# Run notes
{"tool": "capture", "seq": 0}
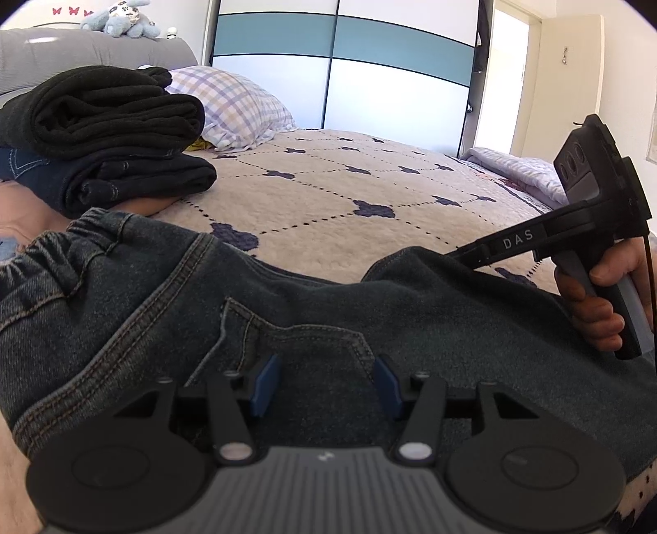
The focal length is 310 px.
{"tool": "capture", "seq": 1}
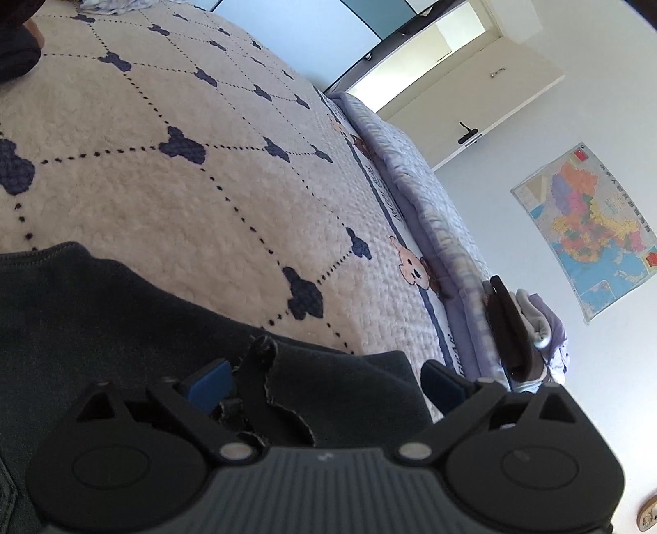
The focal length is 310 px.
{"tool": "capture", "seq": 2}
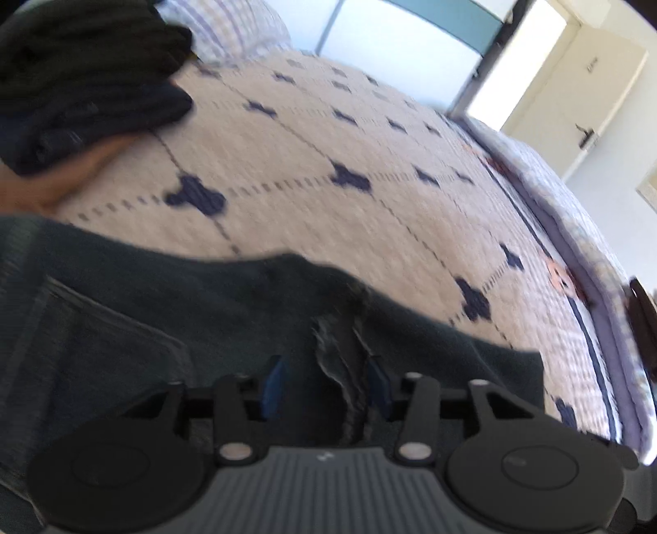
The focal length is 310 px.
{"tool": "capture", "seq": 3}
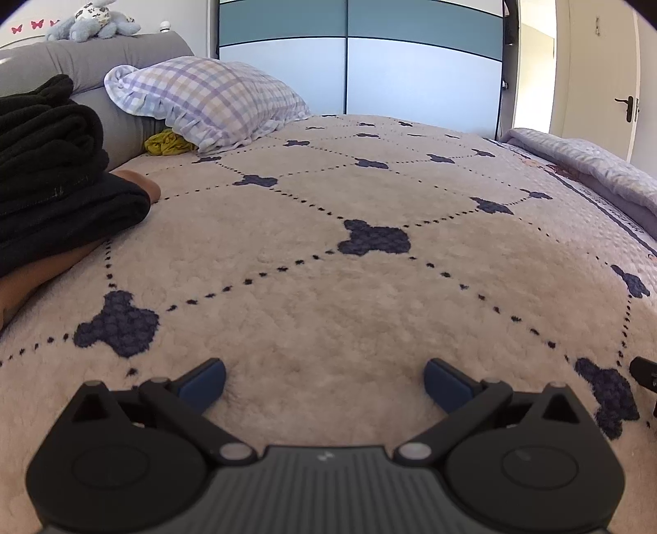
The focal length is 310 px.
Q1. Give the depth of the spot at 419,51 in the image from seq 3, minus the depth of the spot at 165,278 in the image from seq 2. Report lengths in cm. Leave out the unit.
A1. 104.4

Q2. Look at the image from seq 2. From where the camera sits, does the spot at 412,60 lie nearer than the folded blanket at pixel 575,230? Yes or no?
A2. no

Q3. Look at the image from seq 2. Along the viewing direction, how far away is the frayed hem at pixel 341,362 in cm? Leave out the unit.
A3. 17.3

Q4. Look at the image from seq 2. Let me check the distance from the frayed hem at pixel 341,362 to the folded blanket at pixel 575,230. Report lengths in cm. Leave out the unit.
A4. 77.4

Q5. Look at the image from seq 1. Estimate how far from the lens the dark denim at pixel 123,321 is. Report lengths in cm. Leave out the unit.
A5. 13.8

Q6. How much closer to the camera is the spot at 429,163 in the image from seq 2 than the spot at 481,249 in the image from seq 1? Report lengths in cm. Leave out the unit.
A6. 126.8

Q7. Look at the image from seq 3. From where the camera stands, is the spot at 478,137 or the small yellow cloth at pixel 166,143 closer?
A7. small yellow cloth at pixel 166,143

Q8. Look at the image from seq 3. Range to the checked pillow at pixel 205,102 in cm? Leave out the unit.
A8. 55.8

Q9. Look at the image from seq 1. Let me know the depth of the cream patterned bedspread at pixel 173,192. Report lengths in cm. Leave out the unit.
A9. 24.9

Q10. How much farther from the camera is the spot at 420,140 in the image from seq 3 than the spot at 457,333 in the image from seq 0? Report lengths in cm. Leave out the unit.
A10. 56.6

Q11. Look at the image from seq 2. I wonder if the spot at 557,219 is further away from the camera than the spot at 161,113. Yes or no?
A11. yes

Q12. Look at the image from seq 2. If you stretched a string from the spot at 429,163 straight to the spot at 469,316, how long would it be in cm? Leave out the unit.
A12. 42.0

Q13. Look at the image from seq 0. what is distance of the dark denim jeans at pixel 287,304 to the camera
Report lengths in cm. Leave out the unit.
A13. 17.9

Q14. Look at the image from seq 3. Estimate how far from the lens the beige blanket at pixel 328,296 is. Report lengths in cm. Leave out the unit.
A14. 18.9

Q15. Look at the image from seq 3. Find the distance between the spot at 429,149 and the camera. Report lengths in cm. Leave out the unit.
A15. 65.4

